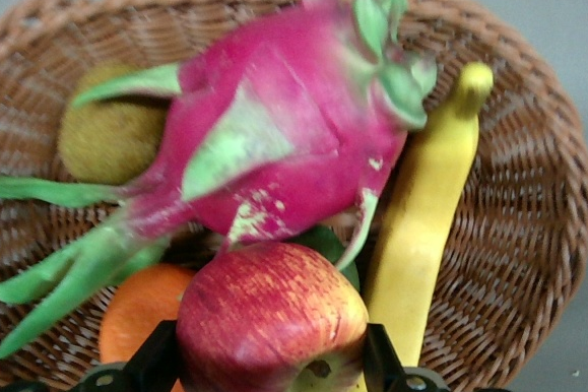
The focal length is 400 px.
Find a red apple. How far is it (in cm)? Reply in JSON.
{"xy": [268, 332], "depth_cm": 12.8}
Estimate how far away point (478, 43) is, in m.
0.198
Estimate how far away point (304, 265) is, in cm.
14.7
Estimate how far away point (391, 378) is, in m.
0.118
